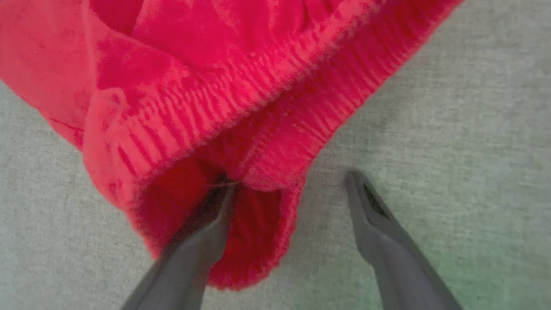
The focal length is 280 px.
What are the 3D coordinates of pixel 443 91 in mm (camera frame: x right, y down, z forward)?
(55, -21, 86)

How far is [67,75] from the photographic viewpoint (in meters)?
0.126

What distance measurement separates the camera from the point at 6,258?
0.159 m

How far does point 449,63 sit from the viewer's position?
86mm

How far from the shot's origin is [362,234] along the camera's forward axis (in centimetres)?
8.0

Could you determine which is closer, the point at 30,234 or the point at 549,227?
the point at 549,227

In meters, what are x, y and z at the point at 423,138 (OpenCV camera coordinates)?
(0.048, -0.005, 0.088)

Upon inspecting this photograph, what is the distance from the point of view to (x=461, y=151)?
8.4 cm

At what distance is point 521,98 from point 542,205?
0.108 feet

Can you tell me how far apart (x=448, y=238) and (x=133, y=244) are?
0.408ft

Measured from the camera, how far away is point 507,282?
0.078 metres

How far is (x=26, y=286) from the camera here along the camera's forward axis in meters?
0.153

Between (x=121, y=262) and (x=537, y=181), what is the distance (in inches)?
6.33

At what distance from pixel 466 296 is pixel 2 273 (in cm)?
23.0

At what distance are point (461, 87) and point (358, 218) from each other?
0.054 meters

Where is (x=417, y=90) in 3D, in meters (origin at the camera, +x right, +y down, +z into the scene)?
(0.047, -0.022, 0.089)

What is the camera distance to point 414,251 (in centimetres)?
6.9

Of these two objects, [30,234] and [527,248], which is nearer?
[527,248]

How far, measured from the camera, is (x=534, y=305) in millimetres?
76

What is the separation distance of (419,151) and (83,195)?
14.9 cm

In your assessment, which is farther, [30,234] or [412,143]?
[30,234]
